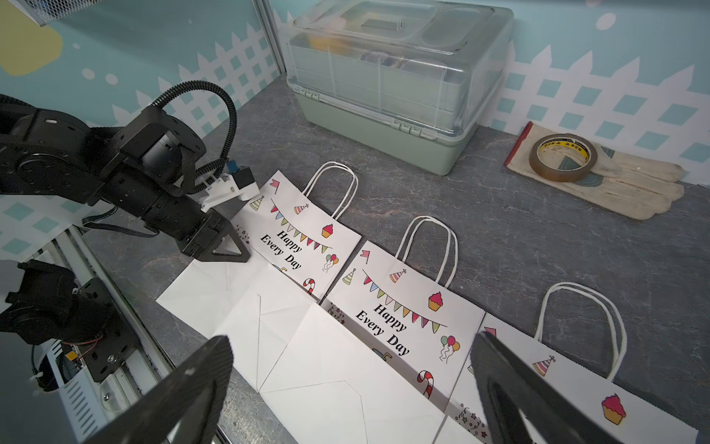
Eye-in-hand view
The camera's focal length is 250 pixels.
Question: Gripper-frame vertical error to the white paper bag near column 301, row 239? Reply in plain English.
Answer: In the end effector's frame, the vertical correction needed to align with the white paper bag near column 301, row 239 is 6.6 inches down.

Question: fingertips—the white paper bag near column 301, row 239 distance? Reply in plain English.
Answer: Measured from the fingertips, the white paper bag near column 301, row 239 is 15.7 inches away.

